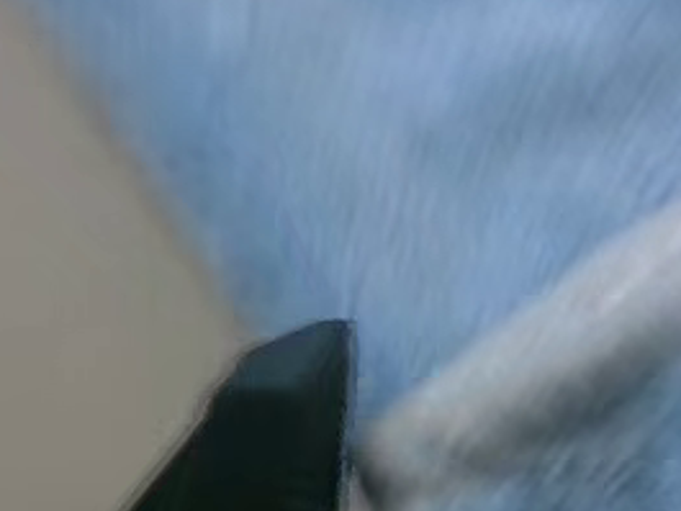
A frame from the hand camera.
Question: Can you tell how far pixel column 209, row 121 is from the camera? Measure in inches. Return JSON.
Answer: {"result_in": 5.1}

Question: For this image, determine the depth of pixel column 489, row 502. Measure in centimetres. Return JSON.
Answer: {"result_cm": 10.1}

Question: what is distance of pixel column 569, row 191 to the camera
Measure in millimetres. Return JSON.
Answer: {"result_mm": 123}

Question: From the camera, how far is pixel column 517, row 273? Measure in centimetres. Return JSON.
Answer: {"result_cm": 11.7}

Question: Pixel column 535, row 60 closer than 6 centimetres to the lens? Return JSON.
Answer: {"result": false}

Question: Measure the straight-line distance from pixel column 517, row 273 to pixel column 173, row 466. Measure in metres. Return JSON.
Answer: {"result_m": 0.056}

